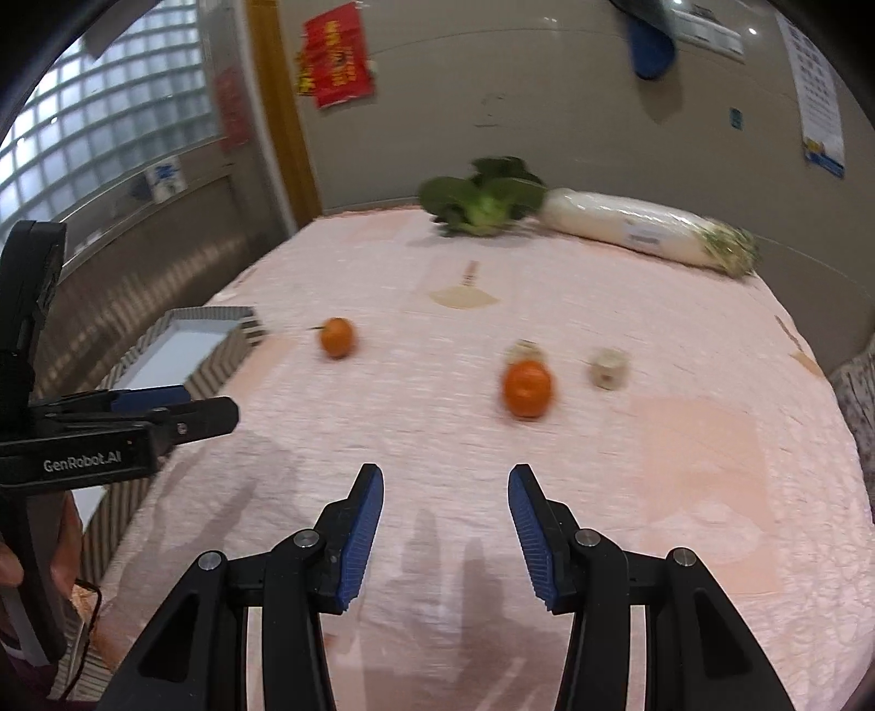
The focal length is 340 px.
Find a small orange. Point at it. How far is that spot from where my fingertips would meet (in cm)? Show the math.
Where the fingertips would meet: at (442, 481), depth ≈ 12.9 cm
Small orange: at (526, 391), depth ≈ 19.5 cm
Forward = object depth - fingertip depth = 19.5 - 12.9 = 6.6 cm
Right of the fingertips ≈ 5.0 cm
Down from the fingertips ≈ -3.5 cm
Total distance = √(forward² + right² + down²) = √(6.6² + 5.0² + (-3.5)²) = 9.0 cm
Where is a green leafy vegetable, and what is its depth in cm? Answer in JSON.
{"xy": [478, 205], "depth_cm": 40.3}
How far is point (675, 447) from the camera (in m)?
0.17
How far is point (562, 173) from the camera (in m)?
0.58
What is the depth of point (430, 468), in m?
0.19
